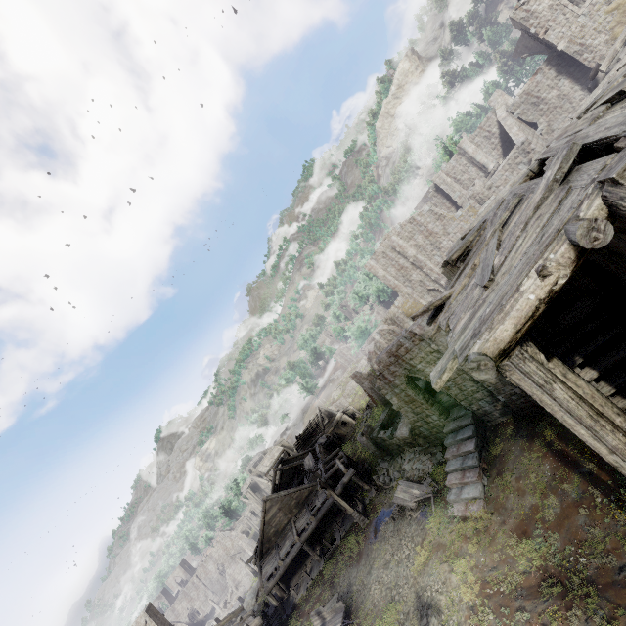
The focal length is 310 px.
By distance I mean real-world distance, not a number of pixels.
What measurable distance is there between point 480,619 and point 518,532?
3.76 metres

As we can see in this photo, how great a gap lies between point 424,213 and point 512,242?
31845 millimetres

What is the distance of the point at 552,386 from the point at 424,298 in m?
37.6

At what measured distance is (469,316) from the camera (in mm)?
5039

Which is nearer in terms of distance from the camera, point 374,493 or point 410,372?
point 410,372

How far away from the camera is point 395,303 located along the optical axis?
3809 centimetres

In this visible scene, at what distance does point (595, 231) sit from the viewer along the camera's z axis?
10.5 ft

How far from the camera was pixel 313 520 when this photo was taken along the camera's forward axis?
2614 centimetres

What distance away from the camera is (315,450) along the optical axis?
139ft

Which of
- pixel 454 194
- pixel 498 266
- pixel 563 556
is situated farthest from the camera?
pixel 454 194

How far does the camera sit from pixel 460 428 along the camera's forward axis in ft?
62.6

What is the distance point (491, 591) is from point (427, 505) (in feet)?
22.7

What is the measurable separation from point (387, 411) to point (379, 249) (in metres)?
19.8

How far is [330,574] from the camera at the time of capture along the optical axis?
76.8 ft

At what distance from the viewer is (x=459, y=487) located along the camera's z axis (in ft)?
57.1

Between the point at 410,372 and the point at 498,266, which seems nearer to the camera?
the point at 498,266

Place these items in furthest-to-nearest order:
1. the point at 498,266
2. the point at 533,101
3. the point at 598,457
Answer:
the point at 533,101
the point at 598,457
the point at 498,266

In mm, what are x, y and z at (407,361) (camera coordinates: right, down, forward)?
(5843, 2997, 19375)

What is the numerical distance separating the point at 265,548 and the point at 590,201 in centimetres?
3368

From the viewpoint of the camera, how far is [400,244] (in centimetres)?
3675

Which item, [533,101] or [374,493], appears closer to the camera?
[374,493]

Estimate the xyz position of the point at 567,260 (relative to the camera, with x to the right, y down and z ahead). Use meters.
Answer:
(2.84, -0.58, 3.49)

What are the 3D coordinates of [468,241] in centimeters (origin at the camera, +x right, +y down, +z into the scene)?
(381, -177, 769)
